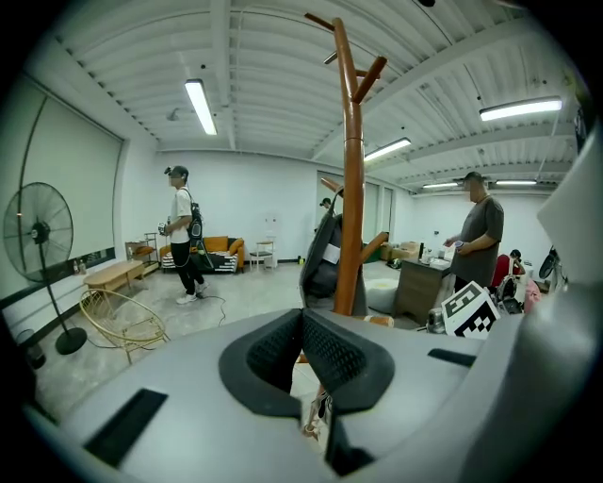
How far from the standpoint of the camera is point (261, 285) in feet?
10.530

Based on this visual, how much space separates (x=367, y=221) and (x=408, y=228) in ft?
9.476

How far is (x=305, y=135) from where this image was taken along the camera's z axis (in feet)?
11.679

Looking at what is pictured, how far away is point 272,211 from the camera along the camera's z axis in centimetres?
468.1

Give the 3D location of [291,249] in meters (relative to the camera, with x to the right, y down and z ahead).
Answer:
(-0.435, 0.320, 5.104)

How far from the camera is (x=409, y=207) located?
6.555 m

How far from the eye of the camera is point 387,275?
13.249 feet

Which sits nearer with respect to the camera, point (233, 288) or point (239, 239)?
point (233, 288)

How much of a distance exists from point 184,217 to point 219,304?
1.620 metres

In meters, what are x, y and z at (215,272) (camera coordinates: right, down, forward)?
(-2.503, 0.894, 3.614)

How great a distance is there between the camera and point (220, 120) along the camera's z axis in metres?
2.612

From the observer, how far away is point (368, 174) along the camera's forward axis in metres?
5.483

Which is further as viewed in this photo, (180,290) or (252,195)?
(252,195)

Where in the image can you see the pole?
(352, 189)

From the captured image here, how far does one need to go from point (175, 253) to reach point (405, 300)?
376.8 centimetres

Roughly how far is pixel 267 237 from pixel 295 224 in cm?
110.3

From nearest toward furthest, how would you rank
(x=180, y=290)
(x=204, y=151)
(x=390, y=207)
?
(x=180, y=290) → (x=204, y=151) → (x=390, y=207)

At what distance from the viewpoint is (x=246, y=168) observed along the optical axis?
419.5 centimetres
